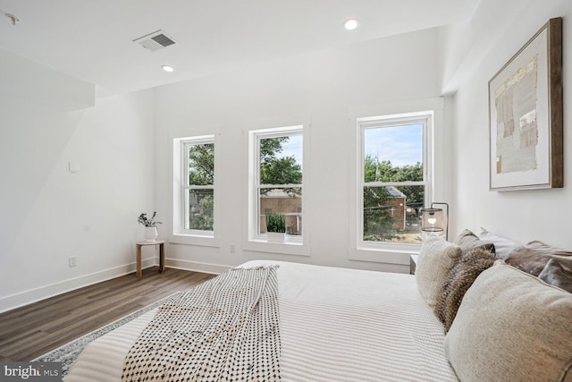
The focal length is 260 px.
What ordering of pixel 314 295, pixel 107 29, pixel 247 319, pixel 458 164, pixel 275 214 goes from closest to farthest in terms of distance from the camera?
pixel 247 319
pixel 314 295
pixel 107 29
pixel 458 164
pixel 275 214

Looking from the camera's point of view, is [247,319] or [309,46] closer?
[247,319]

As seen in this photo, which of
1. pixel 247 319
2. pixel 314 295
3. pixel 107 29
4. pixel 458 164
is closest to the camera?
pixel 247 319

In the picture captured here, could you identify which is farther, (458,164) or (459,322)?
(458,164)

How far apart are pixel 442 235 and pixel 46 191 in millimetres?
4411

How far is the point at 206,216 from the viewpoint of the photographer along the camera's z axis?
168 inches

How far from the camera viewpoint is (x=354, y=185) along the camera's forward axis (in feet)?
10.5

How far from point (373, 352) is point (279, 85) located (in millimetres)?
3346

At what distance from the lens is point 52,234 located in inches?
122

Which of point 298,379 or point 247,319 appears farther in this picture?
point 247,319

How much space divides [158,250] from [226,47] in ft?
11.5

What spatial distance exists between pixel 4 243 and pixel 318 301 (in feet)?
10.9

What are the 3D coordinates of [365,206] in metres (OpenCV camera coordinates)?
(1.00, 0.19, 3.31)

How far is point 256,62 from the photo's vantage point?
2.62 meters

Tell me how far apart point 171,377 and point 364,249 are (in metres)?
2.65

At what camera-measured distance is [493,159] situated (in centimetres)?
181

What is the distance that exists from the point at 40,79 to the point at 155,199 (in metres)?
2.20

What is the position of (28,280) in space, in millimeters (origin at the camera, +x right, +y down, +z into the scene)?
(-2838, 984, 2875)

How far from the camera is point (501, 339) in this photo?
0.72m

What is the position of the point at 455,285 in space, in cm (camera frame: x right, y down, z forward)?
(76, 43, 118)

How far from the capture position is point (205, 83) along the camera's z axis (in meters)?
4.05

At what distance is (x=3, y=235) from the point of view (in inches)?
105

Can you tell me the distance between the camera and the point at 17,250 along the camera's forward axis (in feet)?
9.16
